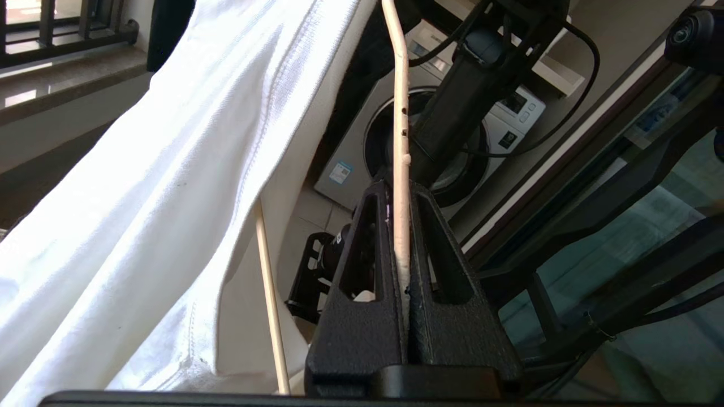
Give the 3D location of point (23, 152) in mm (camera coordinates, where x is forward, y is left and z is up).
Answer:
(936, 870, 142)

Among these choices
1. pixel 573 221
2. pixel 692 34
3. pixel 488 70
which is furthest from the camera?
pixel 488 70

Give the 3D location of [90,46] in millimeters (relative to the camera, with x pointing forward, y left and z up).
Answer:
(1083, 808, 483)

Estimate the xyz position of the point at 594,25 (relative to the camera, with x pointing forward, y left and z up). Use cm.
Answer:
(138.1, -88.2, 69.4)

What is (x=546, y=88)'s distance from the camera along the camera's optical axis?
54.52 inches

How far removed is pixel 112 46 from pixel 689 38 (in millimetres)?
1463

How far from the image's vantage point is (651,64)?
120.3 centimetres

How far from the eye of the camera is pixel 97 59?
1119 millimetres

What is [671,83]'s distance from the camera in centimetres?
118.6

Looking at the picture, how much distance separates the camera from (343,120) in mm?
1507

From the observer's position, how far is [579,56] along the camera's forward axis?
1.409 metres

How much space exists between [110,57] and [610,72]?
172.1 centimetres

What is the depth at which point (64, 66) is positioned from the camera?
1013mm

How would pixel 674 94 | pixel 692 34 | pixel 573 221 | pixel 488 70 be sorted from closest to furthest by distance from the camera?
pixel 692 34 → pixel 573 221 → pixel 488 70 → pixel 674 94

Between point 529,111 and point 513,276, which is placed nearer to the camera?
point 513,276

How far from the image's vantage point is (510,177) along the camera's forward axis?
60.27 inches

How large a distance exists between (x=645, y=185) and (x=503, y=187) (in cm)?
139.1

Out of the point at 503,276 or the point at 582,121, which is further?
the point at 582,121

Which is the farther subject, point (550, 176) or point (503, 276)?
point (550, 176)

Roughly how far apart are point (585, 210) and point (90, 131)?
1.390 m

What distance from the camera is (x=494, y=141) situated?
1350 mm

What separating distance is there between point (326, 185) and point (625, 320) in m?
1.518

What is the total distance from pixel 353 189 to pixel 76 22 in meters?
1.087
